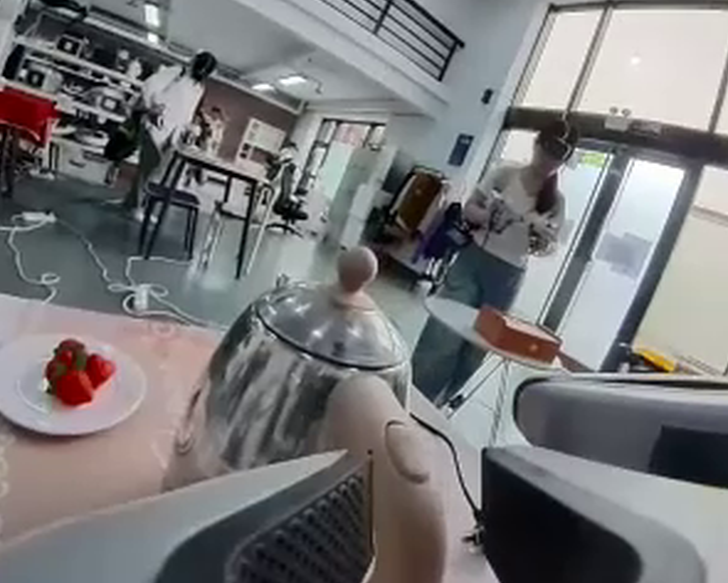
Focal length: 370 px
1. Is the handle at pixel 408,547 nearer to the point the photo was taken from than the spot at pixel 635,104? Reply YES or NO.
YES.
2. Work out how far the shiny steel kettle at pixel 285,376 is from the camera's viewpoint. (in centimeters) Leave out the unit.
18
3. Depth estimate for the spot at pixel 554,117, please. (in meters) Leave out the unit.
3.65
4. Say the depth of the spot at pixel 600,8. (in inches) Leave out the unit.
125
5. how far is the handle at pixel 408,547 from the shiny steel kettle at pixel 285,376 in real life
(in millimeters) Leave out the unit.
94
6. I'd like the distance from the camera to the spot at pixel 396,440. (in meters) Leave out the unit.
0.14
